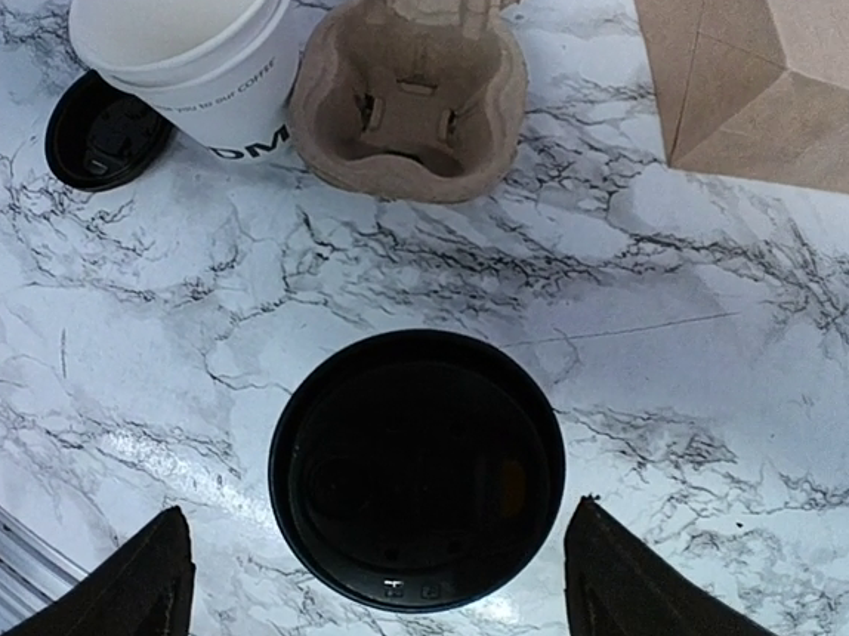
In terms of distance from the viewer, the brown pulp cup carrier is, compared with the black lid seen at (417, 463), farther.
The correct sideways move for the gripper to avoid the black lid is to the left.
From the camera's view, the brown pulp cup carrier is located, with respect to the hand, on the right.
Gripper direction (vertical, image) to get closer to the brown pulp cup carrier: up.
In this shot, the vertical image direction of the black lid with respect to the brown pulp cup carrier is down.
